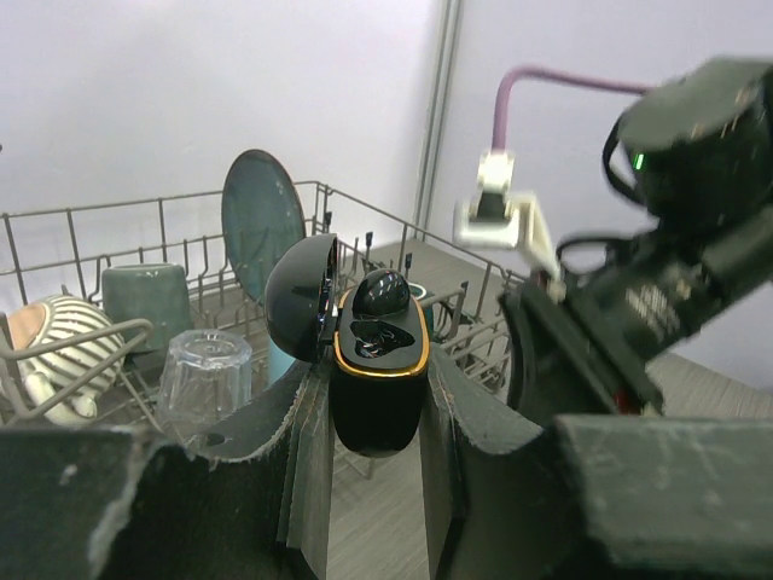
width of the glossy black earbud at (387, 290) in scene: 1.4 cm
lens-to-case at (377, 417) distance: 11.0 cm
